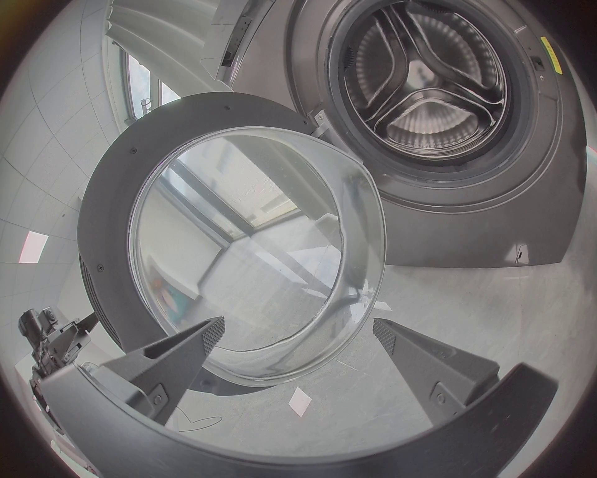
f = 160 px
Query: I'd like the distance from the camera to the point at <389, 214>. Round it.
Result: about 36 cm
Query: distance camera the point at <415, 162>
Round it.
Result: about 26 cm
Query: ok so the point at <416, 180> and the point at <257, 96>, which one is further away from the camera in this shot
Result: the point at <416, 180>
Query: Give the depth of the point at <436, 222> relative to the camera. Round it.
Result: about 29 cm
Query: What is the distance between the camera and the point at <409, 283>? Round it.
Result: about 45 cm
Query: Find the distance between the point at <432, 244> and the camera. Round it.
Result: about 34 cm
